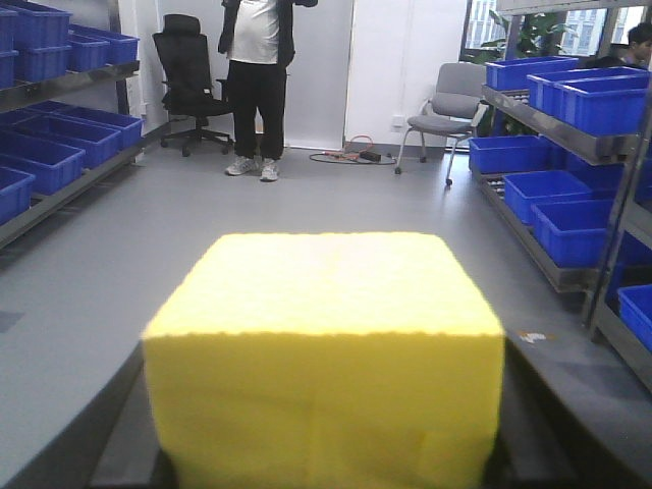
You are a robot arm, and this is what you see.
Find the yellow foam block and give the pixel.
<327, 327>
So how far away from us is the surface at <259, 150> in this picture? Measure in metres. Number only.
3.75
At which pixel can you see the grey floor, and how far away, in metres?
<92, 245>, 2.43 meters
Checking: how far is the surface at <35, 436> from my camera right now? Measure in metres. Number only.
1.37
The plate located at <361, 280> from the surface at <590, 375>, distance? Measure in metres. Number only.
plate not visible
